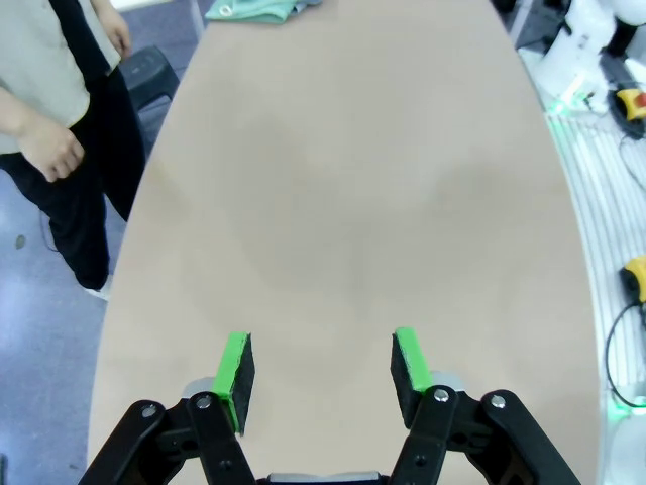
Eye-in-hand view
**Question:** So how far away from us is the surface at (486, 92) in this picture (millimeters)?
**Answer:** 509mm.

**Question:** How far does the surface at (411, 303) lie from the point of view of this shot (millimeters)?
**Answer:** 378mm.

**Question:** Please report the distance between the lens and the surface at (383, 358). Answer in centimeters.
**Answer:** 35.5cm.

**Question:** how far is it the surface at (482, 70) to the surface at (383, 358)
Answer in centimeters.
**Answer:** 50.0cm.

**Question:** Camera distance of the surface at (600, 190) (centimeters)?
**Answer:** 60.0cm.

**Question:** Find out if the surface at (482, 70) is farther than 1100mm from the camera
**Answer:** No.

